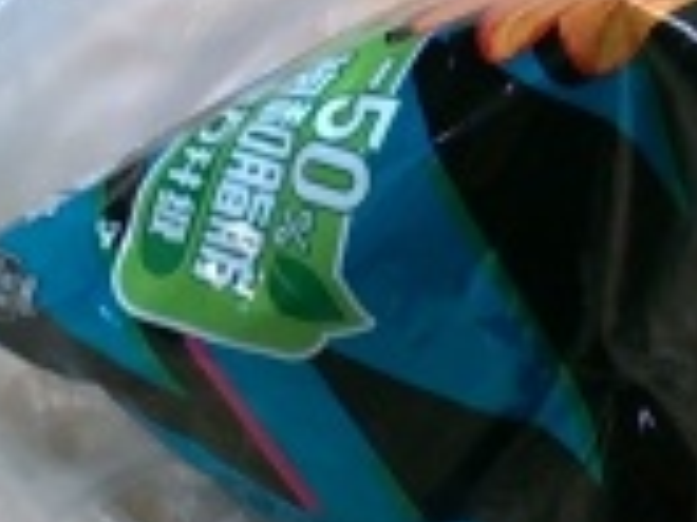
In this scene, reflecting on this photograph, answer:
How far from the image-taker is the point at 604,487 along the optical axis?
0.152 metres

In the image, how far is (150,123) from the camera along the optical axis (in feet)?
0.622

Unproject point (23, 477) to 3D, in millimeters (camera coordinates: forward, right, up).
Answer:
(180, -51, -34)

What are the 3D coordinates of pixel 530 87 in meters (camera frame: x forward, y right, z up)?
(0.134, 0.021, 0.020)

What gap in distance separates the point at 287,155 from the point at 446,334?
0.102 ft

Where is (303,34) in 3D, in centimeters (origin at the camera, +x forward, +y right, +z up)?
(20.2, -0.8, 3.9)

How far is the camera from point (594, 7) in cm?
13.1

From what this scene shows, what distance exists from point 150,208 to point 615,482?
7.2cm

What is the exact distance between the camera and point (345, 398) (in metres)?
0.155

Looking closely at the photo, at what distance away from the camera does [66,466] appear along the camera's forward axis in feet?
0.599

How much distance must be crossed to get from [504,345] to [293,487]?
3.9 centimetres

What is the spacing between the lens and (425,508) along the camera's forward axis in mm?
163

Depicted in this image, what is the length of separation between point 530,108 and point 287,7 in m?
0.075

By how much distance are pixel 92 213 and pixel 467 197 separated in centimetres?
5.4

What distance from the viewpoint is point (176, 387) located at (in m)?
0.160

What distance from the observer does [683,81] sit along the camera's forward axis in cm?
12.5

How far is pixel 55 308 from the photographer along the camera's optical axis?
0.161 meters

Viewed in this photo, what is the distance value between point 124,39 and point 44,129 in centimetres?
1.8
